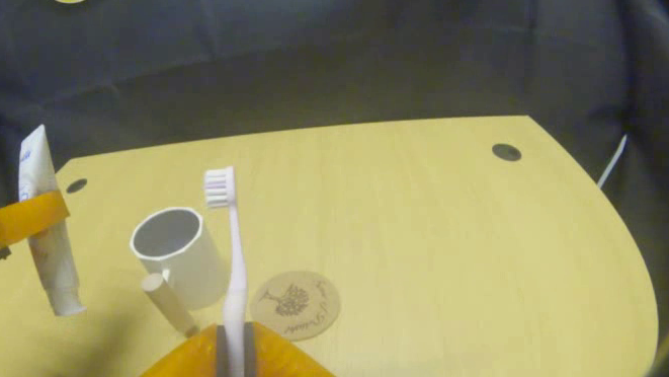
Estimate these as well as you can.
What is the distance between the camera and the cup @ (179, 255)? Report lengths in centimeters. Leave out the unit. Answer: 22.5
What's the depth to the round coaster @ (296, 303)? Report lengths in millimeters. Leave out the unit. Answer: 272
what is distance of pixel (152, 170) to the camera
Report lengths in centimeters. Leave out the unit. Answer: 54.5
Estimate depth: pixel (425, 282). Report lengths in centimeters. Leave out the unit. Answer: 29.7
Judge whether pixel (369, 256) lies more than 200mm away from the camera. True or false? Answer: true
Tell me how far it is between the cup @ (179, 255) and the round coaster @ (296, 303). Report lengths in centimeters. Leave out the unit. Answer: 11.4
